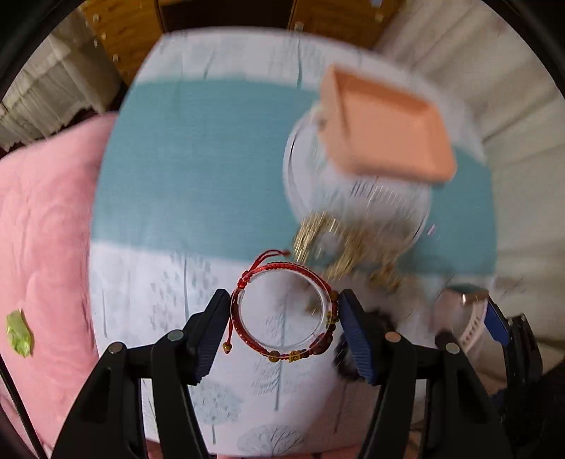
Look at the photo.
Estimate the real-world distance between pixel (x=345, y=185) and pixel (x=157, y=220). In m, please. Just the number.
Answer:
0.203
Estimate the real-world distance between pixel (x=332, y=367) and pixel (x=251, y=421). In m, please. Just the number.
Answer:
0.123
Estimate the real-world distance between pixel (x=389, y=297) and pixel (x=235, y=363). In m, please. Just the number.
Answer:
0.186
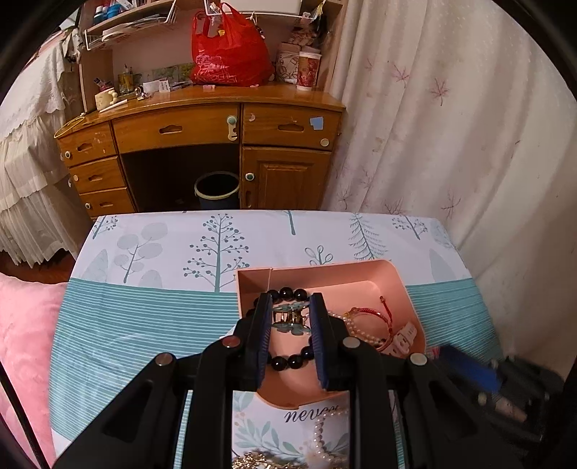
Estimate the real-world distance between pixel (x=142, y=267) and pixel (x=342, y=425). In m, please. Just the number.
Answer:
0.296
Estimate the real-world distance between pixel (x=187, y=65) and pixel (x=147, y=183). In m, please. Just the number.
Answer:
0.665
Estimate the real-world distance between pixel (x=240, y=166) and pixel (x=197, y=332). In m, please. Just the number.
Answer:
0.693
